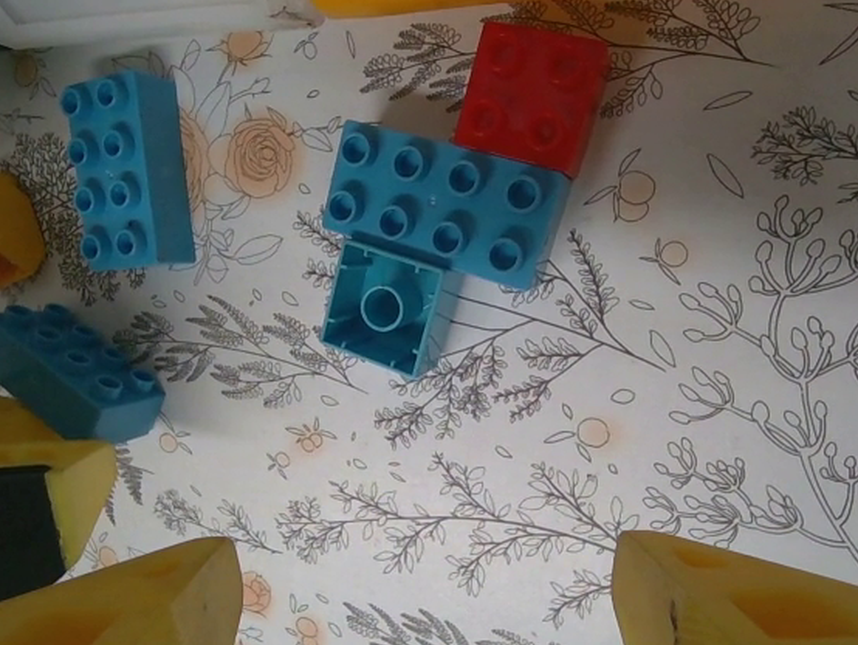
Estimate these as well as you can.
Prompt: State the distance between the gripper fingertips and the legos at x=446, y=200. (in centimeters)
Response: 9.8 cm

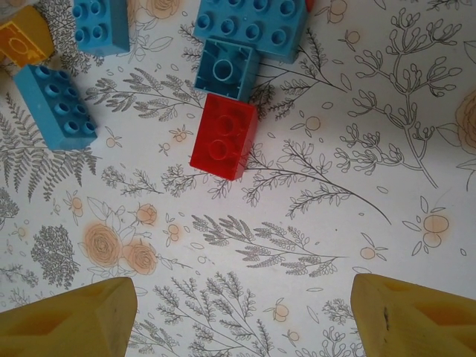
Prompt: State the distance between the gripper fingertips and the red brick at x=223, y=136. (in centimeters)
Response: 10.7 cm

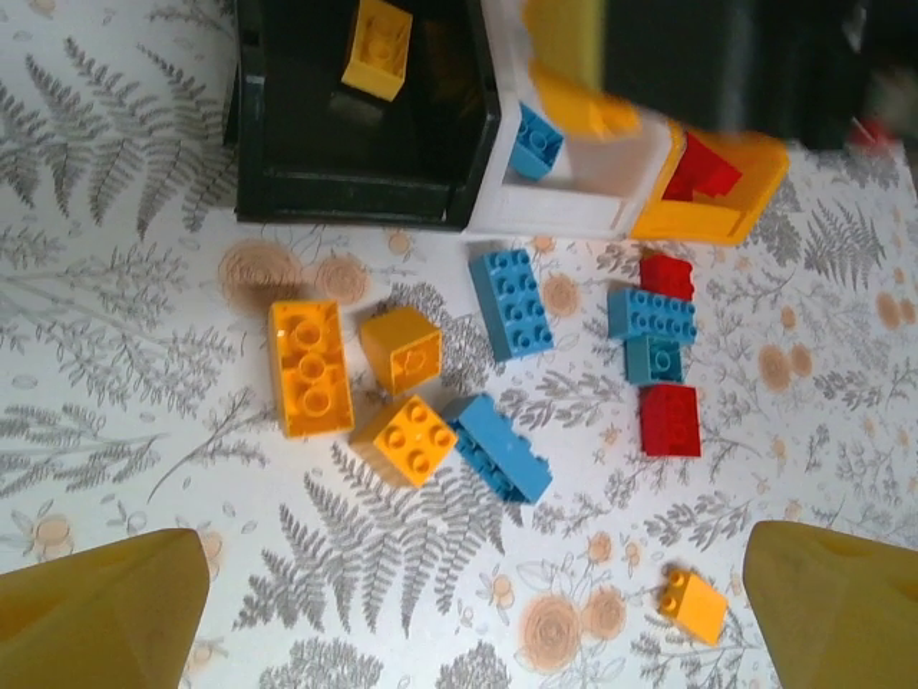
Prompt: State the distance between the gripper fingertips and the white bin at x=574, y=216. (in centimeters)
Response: 27.9 cm

